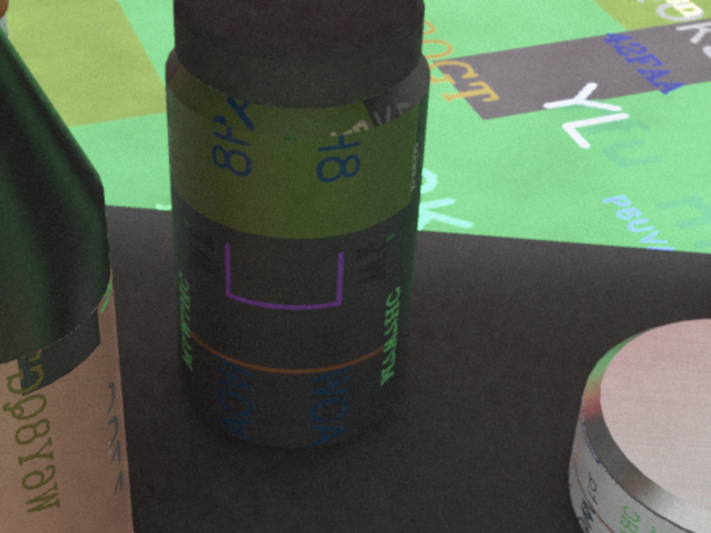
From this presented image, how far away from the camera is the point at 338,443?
0.386 meters

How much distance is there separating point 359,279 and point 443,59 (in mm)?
275

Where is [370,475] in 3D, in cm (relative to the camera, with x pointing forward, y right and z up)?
(37.7, 0.4, -5.7)

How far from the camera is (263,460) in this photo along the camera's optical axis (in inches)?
14.96

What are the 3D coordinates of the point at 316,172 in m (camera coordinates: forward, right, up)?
(0.323, -0.009, 0.022)

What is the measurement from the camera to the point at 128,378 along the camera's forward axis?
1.327 feet

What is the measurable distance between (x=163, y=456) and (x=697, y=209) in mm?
239

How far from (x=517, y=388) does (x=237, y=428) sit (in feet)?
0.284

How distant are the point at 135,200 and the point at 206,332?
0.156 m

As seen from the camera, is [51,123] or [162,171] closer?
[51,123]

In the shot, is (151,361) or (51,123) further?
(151,361)

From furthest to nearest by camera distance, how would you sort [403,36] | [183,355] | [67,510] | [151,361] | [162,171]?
[162,171], [151,361], [183,355], [403,36], [67,510]

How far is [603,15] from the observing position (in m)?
0.644

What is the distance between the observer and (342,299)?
348 mm

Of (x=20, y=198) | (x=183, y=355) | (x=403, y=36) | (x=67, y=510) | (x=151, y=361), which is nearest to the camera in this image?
(x=20, y=198)

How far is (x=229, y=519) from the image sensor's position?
362 millimetres

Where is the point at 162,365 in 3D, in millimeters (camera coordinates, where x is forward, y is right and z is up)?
(410, -57, -29)

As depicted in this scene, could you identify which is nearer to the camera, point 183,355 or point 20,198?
point 20,198

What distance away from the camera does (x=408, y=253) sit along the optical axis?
0.360 metres

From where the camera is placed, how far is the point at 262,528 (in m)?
0.360

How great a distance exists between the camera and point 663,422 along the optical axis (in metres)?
0.347

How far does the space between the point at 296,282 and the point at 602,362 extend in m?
0.088

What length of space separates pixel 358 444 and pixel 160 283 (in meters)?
0.095
